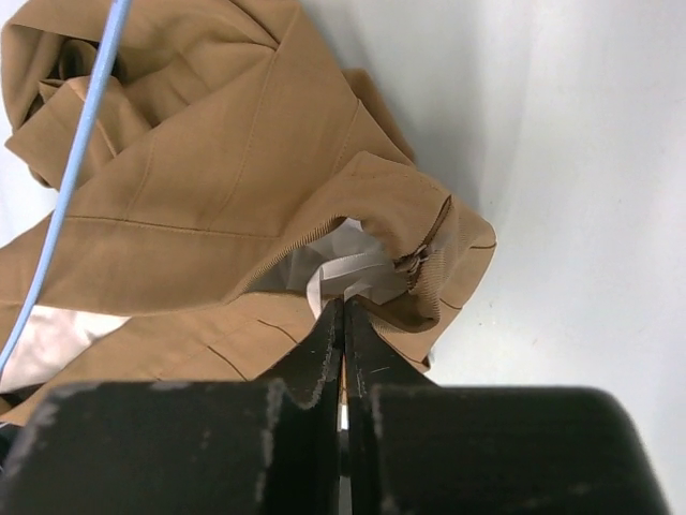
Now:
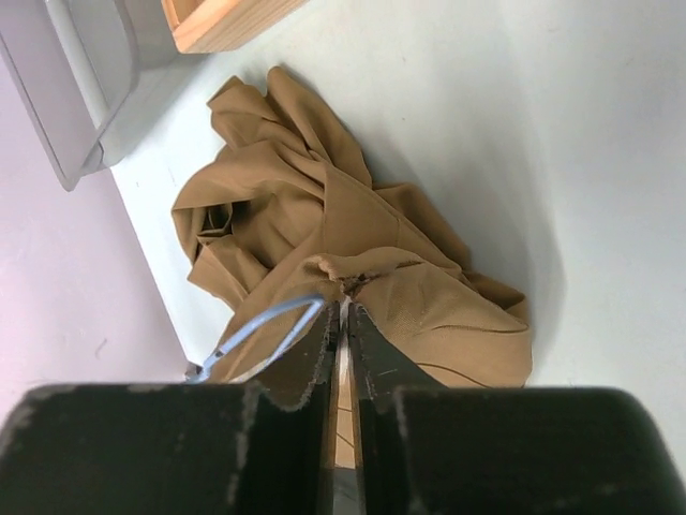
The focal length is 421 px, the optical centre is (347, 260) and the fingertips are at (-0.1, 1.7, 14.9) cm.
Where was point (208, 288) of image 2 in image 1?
[38, 161]
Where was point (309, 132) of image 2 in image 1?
out of view
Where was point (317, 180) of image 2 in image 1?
[265, 25]
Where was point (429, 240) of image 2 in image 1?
[384, 134]
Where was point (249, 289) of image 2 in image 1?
[120, 147]
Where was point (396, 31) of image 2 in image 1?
out of view
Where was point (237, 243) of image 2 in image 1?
[124, 92]
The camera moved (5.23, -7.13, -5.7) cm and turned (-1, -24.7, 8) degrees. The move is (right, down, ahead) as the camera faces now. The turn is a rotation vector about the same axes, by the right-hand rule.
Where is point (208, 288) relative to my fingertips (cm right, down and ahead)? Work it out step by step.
Same point in image 1: (38, 161)
Lens distortion: small
Corrected for the turn = (38, 161) rotated by (1, 24.7, -8) degrees = (251, 197)
Disparity in y = 197 - 288 = -91 px
Pixels from centre = 197 - 260 = -63 px
Depth = (focal length · move down - pixels from centre · move ahead) / disparity = (421 · (-7.13) - (-63) · (-5.7)) / (-91) = (-3001.73 - 359.1) / (-91) = -3360.83 / (-91) = 36.9 cm
Right of the camera = (x - centre x) · depth / focal length = (208 - 347) · 36.9 / 421 = -12.2 cm
Down from the camera = (y - centre y) · depth / focal length = (288 - 260) · 36.9 / 421 = 2.5 cm
From the fingertips = (right, down, depth) - fingertips = (-12.2, 2.5, 36.9) - (-0.1, 1.7, 14.9) = (-12.1, 0.8, 22.0) cm
If I closed now, would that point be between the fingertips? no
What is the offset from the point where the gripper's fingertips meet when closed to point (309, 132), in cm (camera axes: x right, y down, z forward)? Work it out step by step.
Same point in image 1: out of view, so can't triangulate
Depth ≈ 29.0 cm
Right of the camera = (x - centre x) · depth / focal length = (309 - 347) · 29.0 / 421 = -2.6 cm
Down from the camera = (y - centre y) · depth / focal length = (132 - 260) · 29.0 / 421 = -8.8 cm
From the fingertips = (right, down, depth) - fingertips = (-2.6, -8.8, 29.0) - (-0.1, 1.7, 14.9) = (-2.5, -10.5, 14.1) cm
If I closed now, would that point be between the fingertips? no
